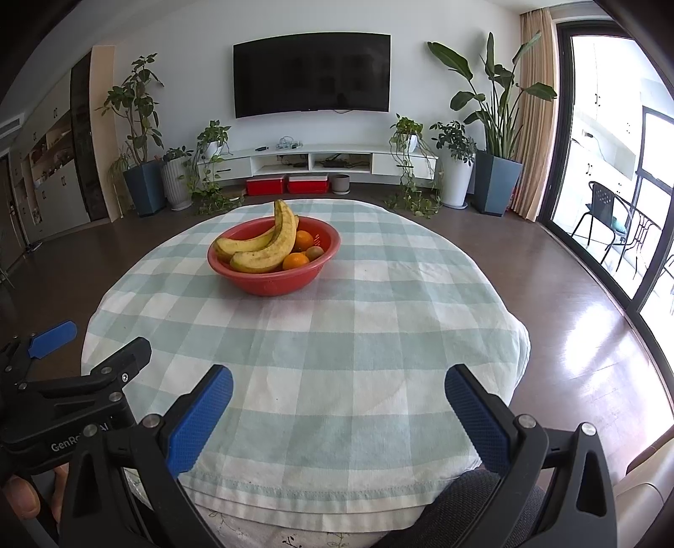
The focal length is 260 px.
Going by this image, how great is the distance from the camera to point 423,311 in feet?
1.070

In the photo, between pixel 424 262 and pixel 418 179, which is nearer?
pixel 424 262

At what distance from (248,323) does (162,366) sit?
12.5cm

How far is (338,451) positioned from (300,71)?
240.9 centimetres

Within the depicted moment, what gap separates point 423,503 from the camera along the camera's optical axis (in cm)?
14.2

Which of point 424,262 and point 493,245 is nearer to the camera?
point 424,262

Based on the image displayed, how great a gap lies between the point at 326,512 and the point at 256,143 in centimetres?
251.1

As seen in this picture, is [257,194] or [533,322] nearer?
[533,322]

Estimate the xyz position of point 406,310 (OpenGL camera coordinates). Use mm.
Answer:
(90, -24, -330)

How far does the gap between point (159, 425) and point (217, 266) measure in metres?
0.273

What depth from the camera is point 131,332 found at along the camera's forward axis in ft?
0.928

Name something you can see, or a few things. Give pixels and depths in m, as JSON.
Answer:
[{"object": "low white console", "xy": [320, 162], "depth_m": 2.034}, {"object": "TV", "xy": [311, 74], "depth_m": 1.567}, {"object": "brown fruit", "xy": [315, 252], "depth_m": 0.348}, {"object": "bowl", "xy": [270, 282], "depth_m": 0.310}, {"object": "green-and-white cloth", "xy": [378, 337], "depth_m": 0.295}]

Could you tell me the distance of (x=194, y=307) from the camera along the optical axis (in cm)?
33.0

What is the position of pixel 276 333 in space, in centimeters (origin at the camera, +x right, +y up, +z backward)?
(-7.4, -4.8, -30.1)

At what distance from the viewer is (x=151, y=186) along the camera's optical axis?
1.856 metres

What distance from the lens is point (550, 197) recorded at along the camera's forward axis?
5.778ft

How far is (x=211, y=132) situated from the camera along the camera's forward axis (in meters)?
1.700

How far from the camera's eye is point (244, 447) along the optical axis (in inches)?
7.32
